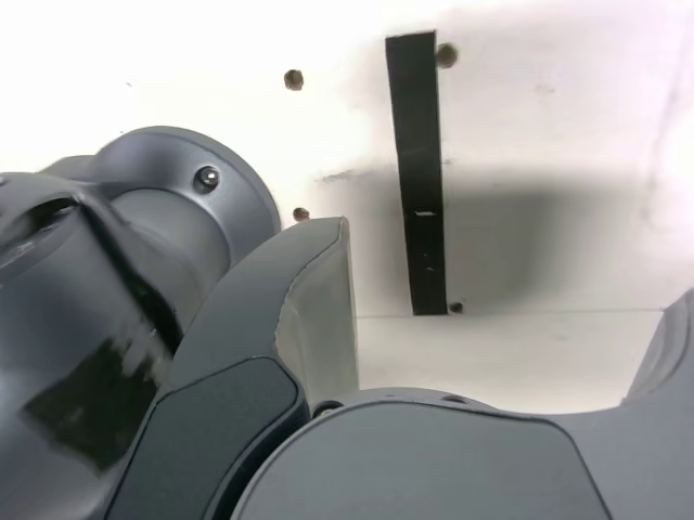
For this image, determine the depth of the black strip. (Unit: millimetres)
The camera is 200 mm from the black strip.

How wide is the black strip from the gripper's point of view in millimetres?
roughly 20 mm

